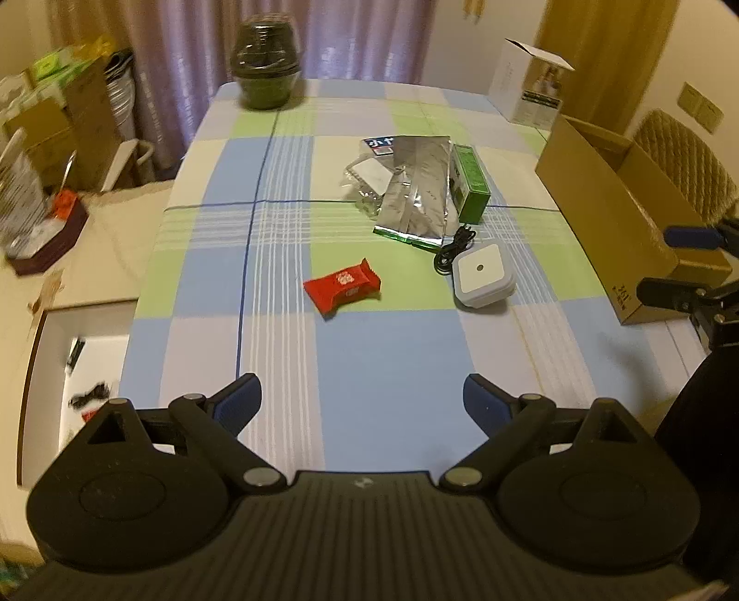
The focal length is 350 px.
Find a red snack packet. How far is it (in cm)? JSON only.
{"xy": [342, 287], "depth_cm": 32.7}
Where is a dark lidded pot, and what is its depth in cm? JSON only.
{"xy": [267, 70], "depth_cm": 48.2}
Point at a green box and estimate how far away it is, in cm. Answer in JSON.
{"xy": [470, 181], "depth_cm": 40.5}
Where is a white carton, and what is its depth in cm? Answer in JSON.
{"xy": [531, 88], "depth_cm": 59.2}
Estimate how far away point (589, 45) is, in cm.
60.3
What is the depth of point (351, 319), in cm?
33.2
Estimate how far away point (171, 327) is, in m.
0.30
